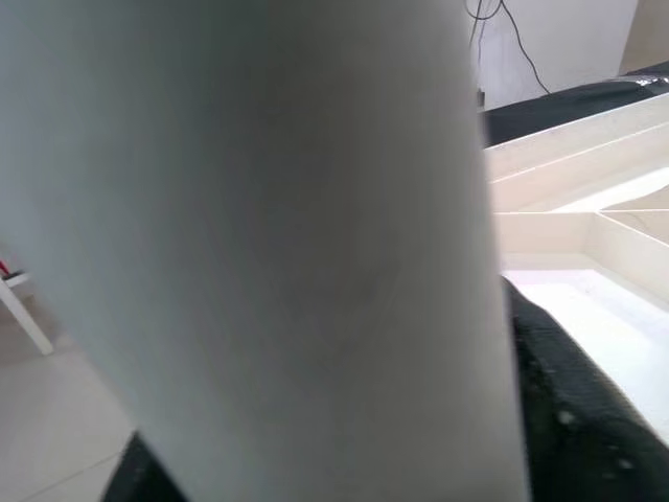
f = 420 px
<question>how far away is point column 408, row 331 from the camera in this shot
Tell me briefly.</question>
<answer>About 2.2 inches from the camera.</answer>
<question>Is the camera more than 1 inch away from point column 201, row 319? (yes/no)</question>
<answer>Yes.</answer>
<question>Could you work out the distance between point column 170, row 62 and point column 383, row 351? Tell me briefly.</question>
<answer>It's about 1.7 inches.</answer>
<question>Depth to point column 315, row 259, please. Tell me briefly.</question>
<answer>Close to 2.1 inches.</answer>
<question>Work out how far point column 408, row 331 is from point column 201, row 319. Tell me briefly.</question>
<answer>They're about 1.1 inches apart.</answer>
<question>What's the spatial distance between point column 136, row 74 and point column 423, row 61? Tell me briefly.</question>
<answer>1.3 inches or so.</answer>
